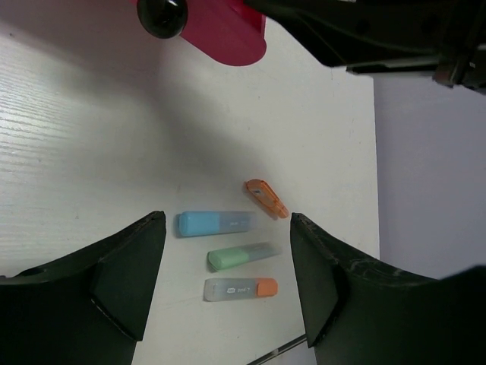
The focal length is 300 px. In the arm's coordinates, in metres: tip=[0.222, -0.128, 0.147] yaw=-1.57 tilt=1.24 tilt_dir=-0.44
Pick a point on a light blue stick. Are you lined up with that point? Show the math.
Light blue stick: pixel (214, 223)
Spot straight below the gripper: (97, 221)
Gap right in the picture ≈ 0.113 m
Gap up in the picture ≈ 0.000 m
Picture right, in the arm's axes = (cos(yaw), sin(yaw)) = (cos(-1.57), sin(-1.57)) = (0.001, -1.000)
Picture up, in the arm's axes = (-sin(yaw), cos(yaw)) = (1.000, 0.001)
Move = gap right × picture right + gap up × picture up = 0.113 × (0.001, -1.000) + 0.000 × (1.000, 0.001) = (0.000, -0.113) m
Goal = tip + move = (0.222, -0.128) + (0.000, -0.113) = (0.222, -0.241) m
Length of the move = √(0.000² + (-0.113)²) = 0.113 m
Lined up (within 0.02 m)? 0.113 ≥ 0.02, so no
